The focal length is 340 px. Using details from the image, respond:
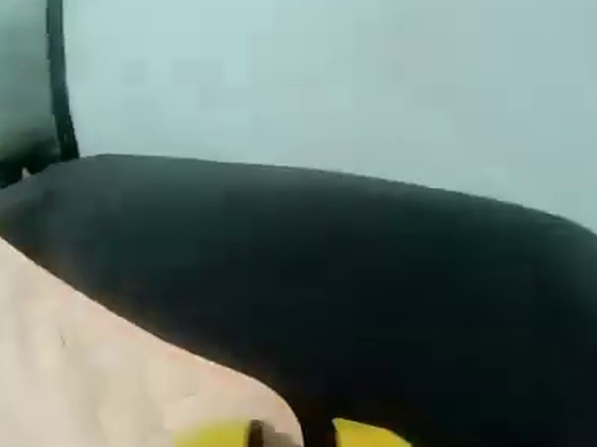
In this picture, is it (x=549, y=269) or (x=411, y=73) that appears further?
(x=411, y=73)

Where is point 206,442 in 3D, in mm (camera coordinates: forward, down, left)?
(80, 62, 27)

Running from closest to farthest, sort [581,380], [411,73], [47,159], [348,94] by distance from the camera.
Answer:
[581,380] → [411,73] → [348,94] → [47,159]

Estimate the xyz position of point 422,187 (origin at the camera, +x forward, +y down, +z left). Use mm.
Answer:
(410, -48, -156)

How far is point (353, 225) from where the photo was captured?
0.307m

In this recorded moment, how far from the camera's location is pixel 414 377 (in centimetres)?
14.5

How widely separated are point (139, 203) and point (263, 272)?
0.822 feet

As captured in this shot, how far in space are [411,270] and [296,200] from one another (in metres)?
0.176

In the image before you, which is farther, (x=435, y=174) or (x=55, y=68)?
(x=55, y=68)

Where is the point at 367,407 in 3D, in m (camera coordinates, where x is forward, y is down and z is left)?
(0.130, 0.080, -0.030)

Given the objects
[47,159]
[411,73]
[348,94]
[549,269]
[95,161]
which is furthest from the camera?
[47,159]

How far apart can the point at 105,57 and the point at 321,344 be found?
89.4 centimetres

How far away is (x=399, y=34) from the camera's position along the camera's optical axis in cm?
37.2

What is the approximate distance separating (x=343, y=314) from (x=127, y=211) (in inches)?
11.99

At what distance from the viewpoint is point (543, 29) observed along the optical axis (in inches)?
10.54

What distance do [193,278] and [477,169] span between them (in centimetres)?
35.6

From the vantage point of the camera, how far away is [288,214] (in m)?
0.336

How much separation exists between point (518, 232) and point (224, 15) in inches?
21.10

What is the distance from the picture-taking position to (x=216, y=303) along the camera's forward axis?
0.206 m

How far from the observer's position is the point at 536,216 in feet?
1.071

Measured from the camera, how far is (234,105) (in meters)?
0.558

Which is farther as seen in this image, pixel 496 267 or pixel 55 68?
pixel 55 68

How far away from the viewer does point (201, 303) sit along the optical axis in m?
0.206
